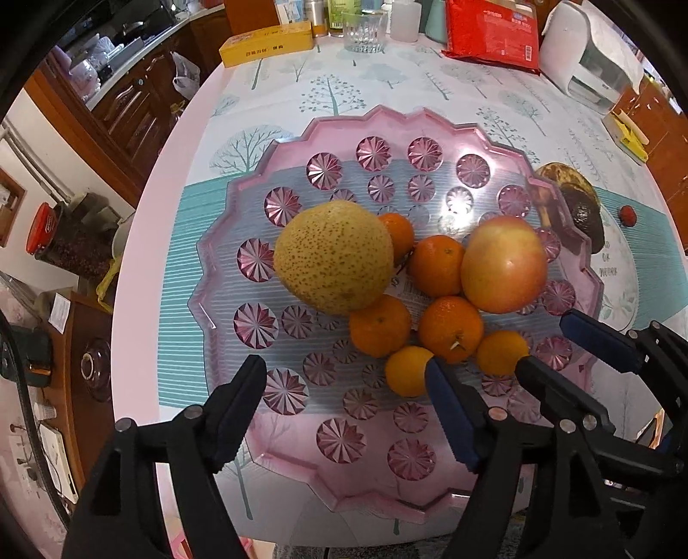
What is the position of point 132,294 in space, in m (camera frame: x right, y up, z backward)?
(-0.217, -0.003, -0.211)

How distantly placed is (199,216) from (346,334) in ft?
0.617

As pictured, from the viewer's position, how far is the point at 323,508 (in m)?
0.154

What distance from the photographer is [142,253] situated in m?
0.224

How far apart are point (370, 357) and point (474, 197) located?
0.509 feet

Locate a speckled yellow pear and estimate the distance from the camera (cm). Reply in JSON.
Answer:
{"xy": [333, 256], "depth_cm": 11.8}

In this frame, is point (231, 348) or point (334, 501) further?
point (231, 348)

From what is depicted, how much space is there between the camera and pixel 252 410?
0.094 m

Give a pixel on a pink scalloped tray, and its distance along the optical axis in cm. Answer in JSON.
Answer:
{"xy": [297, 142], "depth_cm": 17.0}

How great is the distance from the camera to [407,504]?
0.326 ft

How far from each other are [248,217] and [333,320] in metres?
0.092

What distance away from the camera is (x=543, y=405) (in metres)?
0.079

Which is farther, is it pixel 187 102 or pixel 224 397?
pixel 187 102

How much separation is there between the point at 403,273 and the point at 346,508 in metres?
0.163

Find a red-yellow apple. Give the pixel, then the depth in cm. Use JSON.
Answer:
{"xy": [504, 263], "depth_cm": 12.9}

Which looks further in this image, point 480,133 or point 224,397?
point 480,133

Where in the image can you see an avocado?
[585, 215]

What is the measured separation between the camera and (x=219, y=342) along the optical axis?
134 millimetres

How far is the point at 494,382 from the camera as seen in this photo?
15.5 cm

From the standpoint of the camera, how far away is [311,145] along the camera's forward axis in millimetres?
175

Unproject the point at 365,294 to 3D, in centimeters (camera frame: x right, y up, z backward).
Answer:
(1.1, -0.1, -13.1)
